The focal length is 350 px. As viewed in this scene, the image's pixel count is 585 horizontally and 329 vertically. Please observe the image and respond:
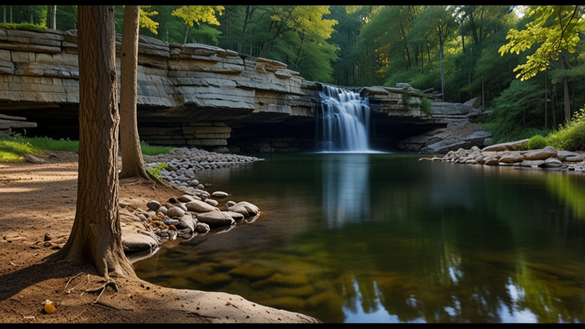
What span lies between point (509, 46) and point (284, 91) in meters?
16.2

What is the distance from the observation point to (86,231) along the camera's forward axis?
9.29 feet

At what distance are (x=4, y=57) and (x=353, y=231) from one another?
56.3 ft

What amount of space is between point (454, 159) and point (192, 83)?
14.6 meters

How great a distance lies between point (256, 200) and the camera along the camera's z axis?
718cm

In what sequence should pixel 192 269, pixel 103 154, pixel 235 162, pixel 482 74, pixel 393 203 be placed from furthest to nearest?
pixel 482 74
pixel 235 162
pixel 393 203
pixel 192 269
pixel 103 154

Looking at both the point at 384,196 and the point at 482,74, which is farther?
the point at 482,74

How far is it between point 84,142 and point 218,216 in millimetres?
2686

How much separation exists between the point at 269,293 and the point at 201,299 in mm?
648

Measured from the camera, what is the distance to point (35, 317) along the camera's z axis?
206cm

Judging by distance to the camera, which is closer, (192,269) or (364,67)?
(192,269)

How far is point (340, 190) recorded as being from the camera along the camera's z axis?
867 cm

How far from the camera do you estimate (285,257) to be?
3.79 meters

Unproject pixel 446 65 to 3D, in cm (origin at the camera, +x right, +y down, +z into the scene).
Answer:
(1654, -1060, 3766)

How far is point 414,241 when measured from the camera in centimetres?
436

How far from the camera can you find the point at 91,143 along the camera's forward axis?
278cm

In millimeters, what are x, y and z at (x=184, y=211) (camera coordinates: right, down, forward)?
(-1699, 731, 5500)

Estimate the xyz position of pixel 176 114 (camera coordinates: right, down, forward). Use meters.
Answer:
(-6.82, -2.95, 20.48)

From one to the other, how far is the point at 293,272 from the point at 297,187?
5.60 m

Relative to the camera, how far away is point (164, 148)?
55.5 feet

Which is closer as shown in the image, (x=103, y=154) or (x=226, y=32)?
(x=103, y=154)

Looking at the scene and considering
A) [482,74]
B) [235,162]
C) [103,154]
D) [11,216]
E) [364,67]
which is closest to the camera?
[103,154]

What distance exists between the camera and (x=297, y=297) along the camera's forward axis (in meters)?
2.86
